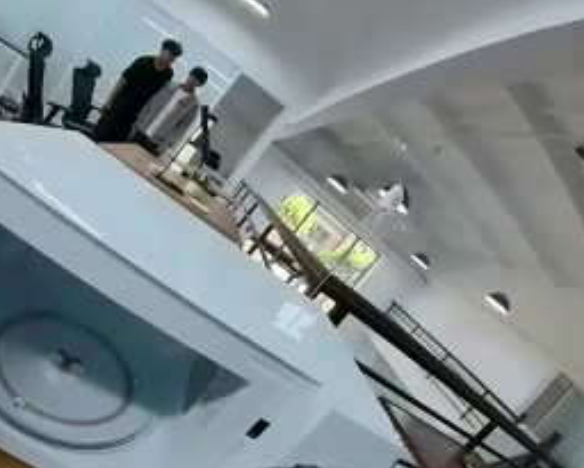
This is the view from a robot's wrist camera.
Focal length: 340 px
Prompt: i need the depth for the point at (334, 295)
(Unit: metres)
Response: 1.28

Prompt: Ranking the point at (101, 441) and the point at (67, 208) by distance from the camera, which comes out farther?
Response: point at (101, 441)

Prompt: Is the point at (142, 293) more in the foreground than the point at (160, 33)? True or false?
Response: true

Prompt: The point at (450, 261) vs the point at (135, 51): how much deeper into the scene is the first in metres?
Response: 1.44

